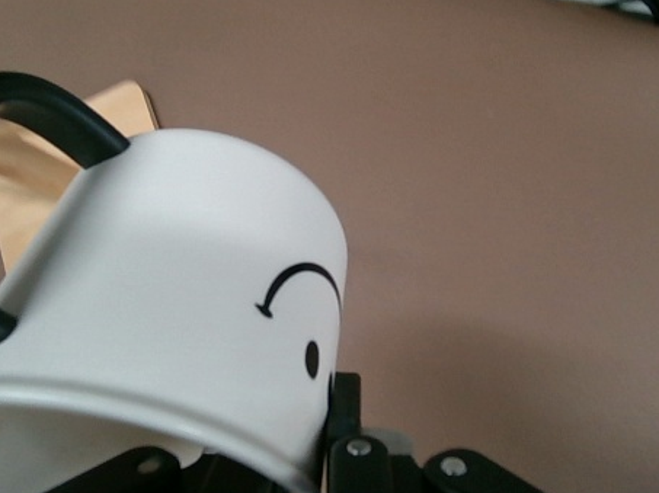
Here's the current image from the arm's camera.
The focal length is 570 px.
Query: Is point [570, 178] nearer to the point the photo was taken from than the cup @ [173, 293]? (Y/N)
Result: N.
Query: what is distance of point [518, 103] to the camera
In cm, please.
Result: Close to 43.8 cm.
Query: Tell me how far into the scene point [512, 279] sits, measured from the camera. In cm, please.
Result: That's 41.4 cm.
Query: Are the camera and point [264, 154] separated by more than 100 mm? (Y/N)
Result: Y.
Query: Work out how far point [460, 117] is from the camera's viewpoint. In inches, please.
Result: Approximately 17.5 in.
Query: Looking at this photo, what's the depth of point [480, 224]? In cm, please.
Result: Maybe 42.6 cm.
